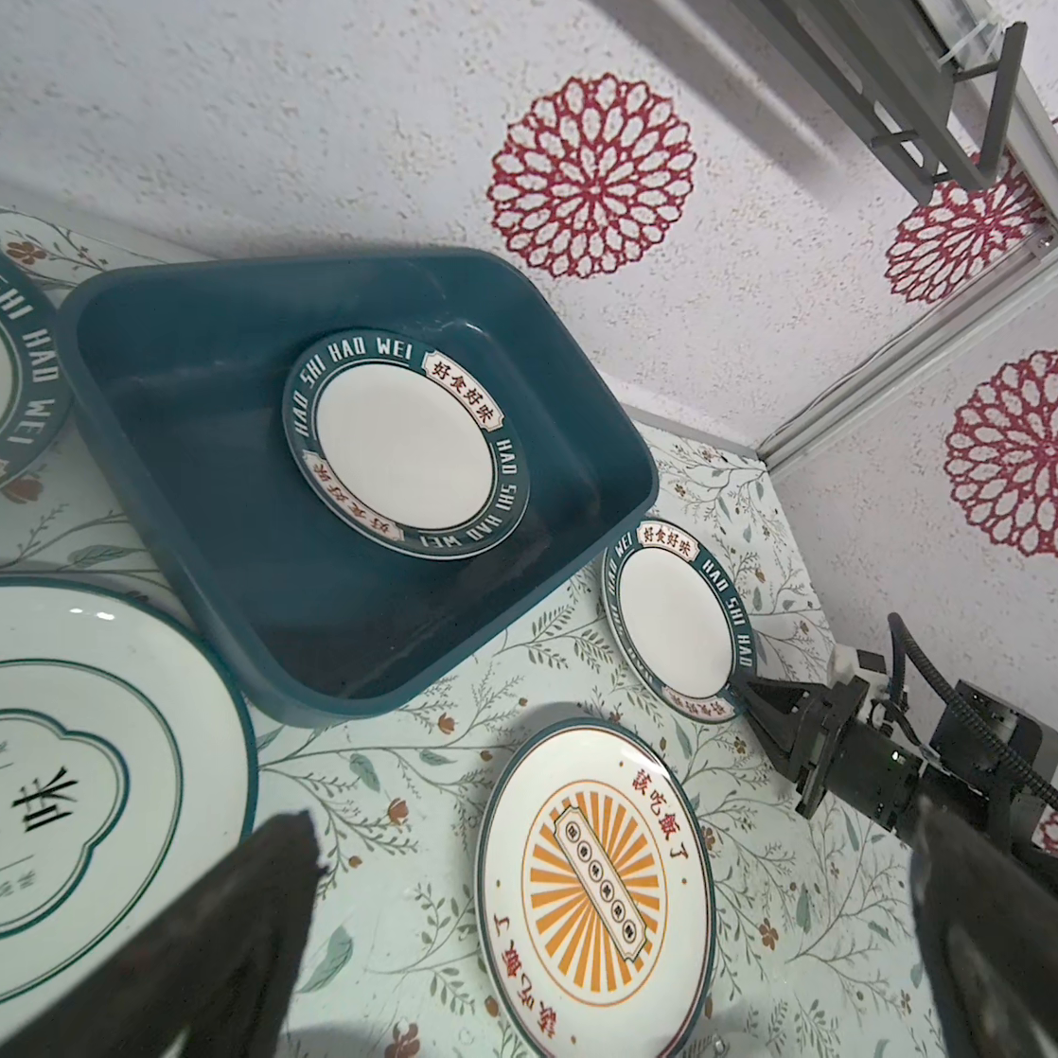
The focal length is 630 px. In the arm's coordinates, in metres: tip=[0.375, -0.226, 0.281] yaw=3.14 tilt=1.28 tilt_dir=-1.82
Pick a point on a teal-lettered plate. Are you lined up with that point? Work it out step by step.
Teal-lettered plate: pixel (6, 756)
Where the gripper would land, going straight down: (179, 1006)
Gap right in the picture ~ -0.094 m
Gap up in the picture ~ 0.073 m
Picture right, in the arm's axes = (cos(yaw), sin(yaw)) = (cos(3.14), sin(3.14)) = (-1.000, 0.002)
Picture up, in the arm's axes = (-sin(yaw), cos(yaw)) = (-0.002, -1.000)
Move = gap right * picture right + gap up * picture up = -0.094 * (-1.000, 0.002) + 0.073 * (-0.002, -1.000) = (0.094, -0.073) m
New position = tip + move = (0.375, -0.226) + (0.094, -0.073) = (0.469, -0.299) m
Length of the move = sqrt(0.094**2 + (-0.073)**2) = 0.119 m
Lined up (within 0.02 m)? 0.119 >= 0.02, so no
